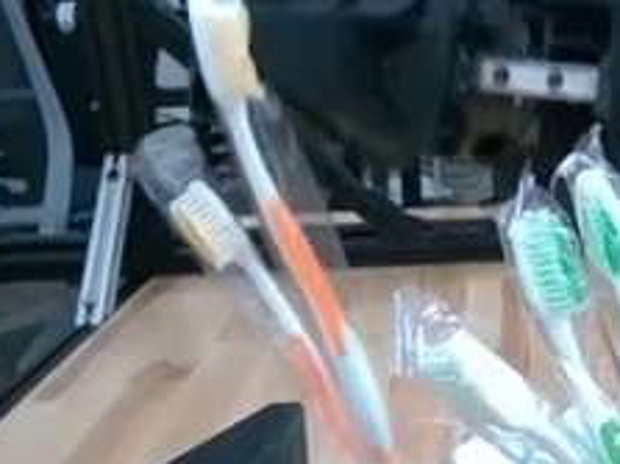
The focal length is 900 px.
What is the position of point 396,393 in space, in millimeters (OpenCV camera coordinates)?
(53, 97, 542)

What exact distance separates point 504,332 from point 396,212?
7.97 inches

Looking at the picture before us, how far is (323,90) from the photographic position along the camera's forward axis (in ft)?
0.947

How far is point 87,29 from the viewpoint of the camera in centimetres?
77.2

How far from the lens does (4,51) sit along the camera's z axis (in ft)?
7.968

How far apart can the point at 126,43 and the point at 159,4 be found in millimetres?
41

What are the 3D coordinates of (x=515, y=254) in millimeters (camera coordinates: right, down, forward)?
(57, 6, 244)

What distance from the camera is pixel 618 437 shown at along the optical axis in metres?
0.234

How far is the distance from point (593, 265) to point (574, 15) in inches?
3.78

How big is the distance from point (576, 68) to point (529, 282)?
8.6 centimetres

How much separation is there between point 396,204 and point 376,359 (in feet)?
0.914

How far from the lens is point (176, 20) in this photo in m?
0.772

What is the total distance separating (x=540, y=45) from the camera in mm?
304

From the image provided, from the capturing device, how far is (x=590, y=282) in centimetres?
24.2

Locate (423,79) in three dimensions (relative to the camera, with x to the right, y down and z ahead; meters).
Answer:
(0.038, -0.050, 0.299)

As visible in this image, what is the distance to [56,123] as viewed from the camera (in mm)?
2431

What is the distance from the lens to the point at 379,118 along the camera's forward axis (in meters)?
0.300

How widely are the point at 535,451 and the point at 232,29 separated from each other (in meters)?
0.144
